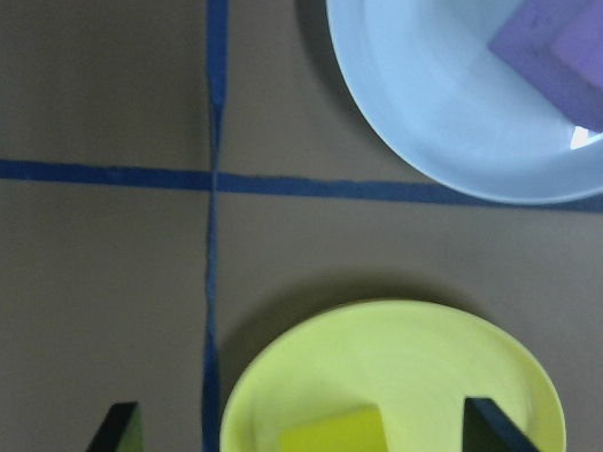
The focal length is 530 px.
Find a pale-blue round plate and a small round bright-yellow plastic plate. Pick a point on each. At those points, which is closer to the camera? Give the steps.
Pale-blue round plate: pixel (428, 98), depth ≈ 24.8 cm
Small round bright-yellow plastic plate: pixel (463, 361), depth ≈ 28.9 cm
Compare the depths: 24.8 < 28.9
Closer to the camera: pale-blue round plate
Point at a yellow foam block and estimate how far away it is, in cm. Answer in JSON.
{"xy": [338, 450], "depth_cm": 28.8}
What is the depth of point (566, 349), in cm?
28.8
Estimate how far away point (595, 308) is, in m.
0.280
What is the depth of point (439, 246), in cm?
27.5
